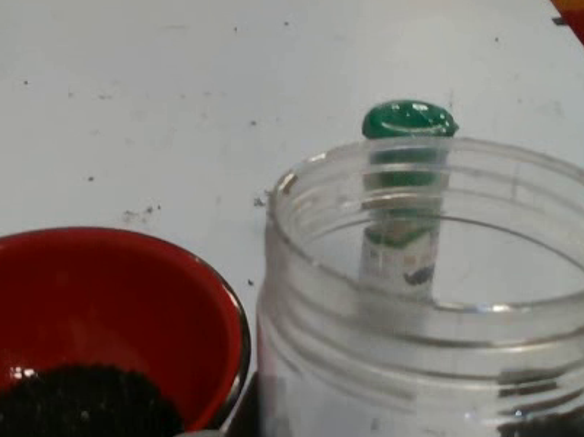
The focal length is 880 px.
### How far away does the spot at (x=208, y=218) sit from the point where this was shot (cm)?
48.6

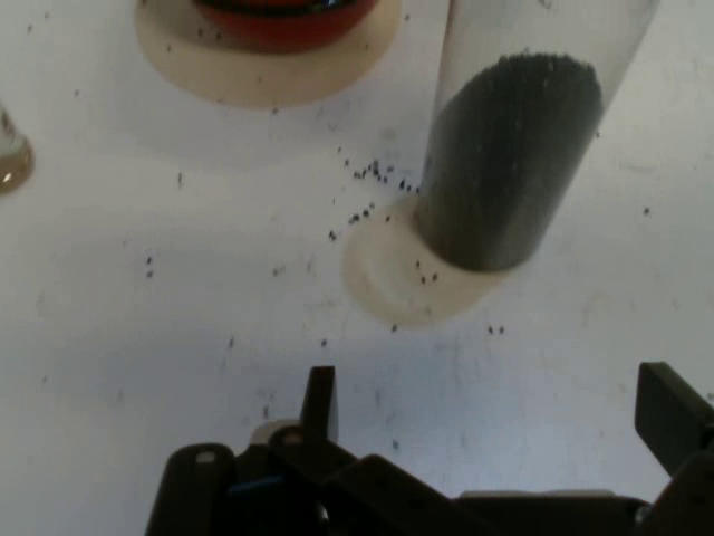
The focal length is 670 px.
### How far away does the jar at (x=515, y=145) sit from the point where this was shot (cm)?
25.1

